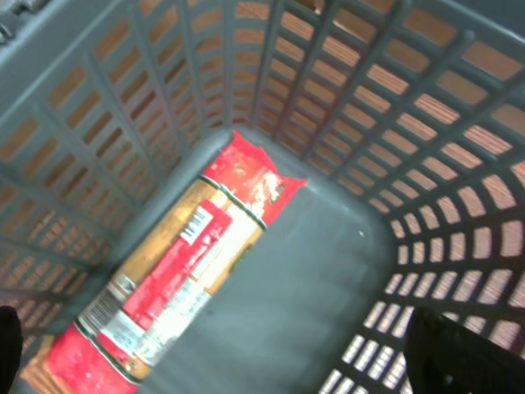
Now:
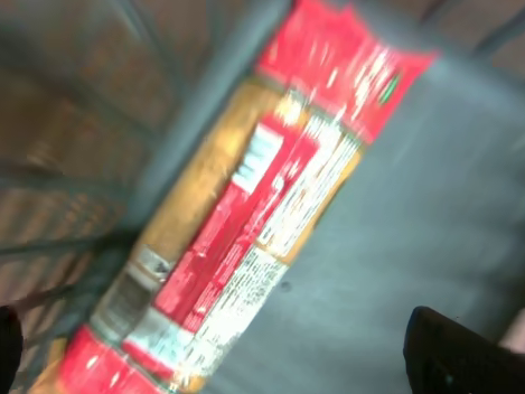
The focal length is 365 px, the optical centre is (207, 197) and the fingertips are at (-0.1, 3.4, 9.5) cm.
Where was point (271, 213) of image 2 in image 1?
[202, 257]
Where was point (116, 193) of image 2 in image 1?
[109, 237]
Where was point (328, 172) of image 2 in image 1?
[239, 238]
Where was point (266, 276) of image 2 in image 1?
[195, 299]
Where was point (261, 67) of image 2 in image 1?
[206, 173]
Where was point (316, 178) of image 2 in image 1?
[231, 240]
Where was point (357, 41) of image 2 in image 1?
[261, 165]
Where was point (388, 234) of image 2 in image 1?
[278, 284]
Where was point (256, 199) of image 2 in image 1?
[194, 248]
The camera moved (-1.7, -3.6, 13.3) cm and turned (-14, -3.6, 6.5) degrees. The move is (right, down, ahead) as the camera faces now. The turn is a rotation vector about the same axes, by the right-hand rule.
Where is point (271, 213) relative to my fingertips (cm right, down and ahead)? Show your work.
Same point in image 1: (202, 257)
Lens distortion: small
Corrected for the turn = (202, 257) rotated by (14, 3.6, -6.5) degrees = (227, 166)
Parallax in y = 166 - 213 = -47 px
Pixels from centre = 166 - 197 = -31 px
Depth = (focal length · move down - pixels from centre · move ahead) / parallax = (365 · (-3.6) - (-31) · 13.3) / (-47) = (-1314 - (-412.3)) / (-47) = -901.7 / (-47) = 19.2 cm
Right of the camera = (x - centre x) · depth / focal length = (271 - 207) · 19.2 / 365 = 3.4 cm
Down from the camera = (y - centre y) · depth / focal length = (213 - 197) · 19.2 / 365 = 0.8 cm
Offset = (right, down, depth) - fingertips = (3.4, 0.8, 19.2) - (-0.1, 3.4, 9.5) = (3.5, -2.6, 9.7) cm
Between the fingers? no
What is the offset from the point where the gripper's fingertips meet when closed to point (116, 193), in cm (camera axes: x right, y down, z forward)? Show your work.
Same point in image 1: (109, 237)
Lens distortion: small
Corrected for the turn = (109, 237) rotated by (14, 3.6, -6.5) degrees = (133, 157)
Parallax in y = 157 - 193 = -36 px
Pixels from centre = 157 - 197 = -40 px
Depth = (focal length · move down - pixels from centre · move ahead) / parallax = (365 · (-3.6) - (-40) · 13.3) / (-36) = (-1314 - (-532)) / (-36) = -782 / (-36) = 21.7 cm
Right of the camera = (x - centre x) · depth / focal length = (116 - 207) · 21.7 / 365 = -5.4 cm
Down from the camera = (y - centre y) · depth / focal length = (193 - 197) · 21.7 / 365 = -0.2 cm
Offset = (right, down, depth) - fingertips = (-5.4, -0.2, 21.7) - (-0.1, 3.4, 9.5) = (-5.3, -3.6, 12.2) cm
Between the fingers? no
